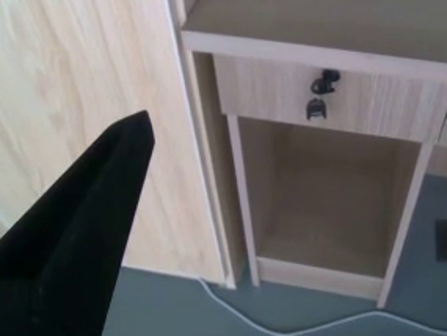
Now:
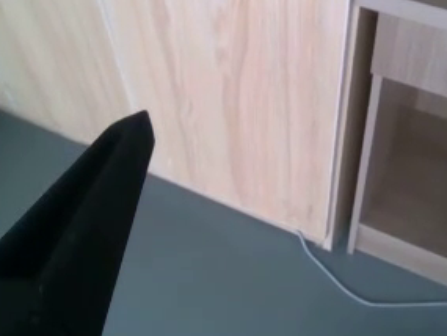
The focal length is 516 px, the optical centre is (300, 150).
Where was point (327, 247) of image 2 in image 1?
[230, 286]
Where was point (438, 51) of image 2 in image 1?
[283, 83]
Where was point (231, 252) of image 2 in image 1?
[128, 315]
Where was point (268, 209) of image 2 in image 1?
[159, 262]
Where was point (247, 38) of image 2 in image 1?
[79, 99]
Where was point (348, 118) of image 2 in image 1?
[214, 160]
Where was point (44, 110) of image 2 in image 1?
out of view
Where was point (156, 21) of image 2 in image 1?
out of view
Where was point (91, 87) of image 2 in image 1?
out of view
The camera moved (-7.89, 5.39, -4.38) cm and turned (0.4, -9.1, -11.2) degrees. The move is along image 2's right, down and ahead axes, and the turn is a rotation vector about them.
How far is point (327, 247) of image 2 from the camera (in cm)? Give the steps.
Same point in image 1: (230, 286)
Lens distortion: small
Without the rotation = (230, 286) rotated by (-0.4, 9.1, 11.2) degrees = (287, 280)
Shift in x = 287 − 327 = -40 px
Pixels from centre = 287 − 300 = -13 px
Depth = (focal length × move right − pixels from centre × move ahead) ÷ shift = (516 × (-7.89) − (-13) × (-4.38)) ÷ (-40) = (-4071.24 − 56.94) ÷ (-40) = -4128.18 ÷ (-40) = 103.2 cm
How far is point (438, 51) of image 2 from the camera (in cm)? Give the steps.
Same point in image 1: (283, 83)
Lens distortion: small
Without the rotation = (283, 83) rotated by (-0.4, 9.1, 11.2) degrees = (378, 92)
Shift in x = 378 − 438 = -60 px
Pixels from centre = 378 − 300 = 78 px
Depth = (focal length × move right − pixels from centre × move ahead) ÷ shift = (516 × (-7.89) − 78 × (-4.38)) ÷ (-60) = (-4071.24 − (-341.64)) ÷ (-60) = -3729.6 ÷ (-60) = 62.2 cm
